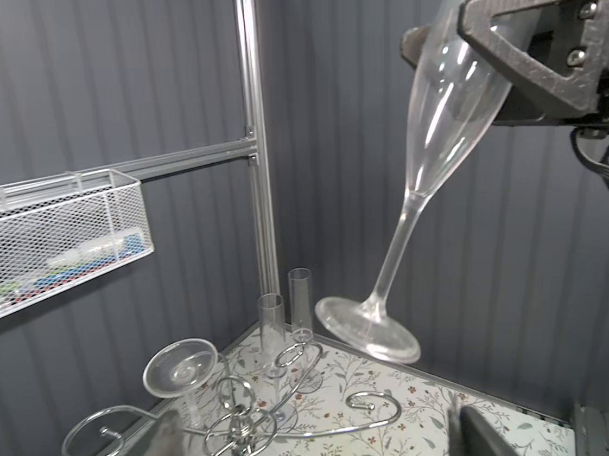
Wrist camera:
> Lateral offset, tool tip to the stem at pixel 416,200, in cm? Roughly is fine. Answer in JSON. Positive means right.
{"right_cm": 6}
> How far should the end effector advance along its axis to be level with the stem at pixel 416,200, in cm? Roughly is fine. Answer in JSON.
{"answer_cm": 14}
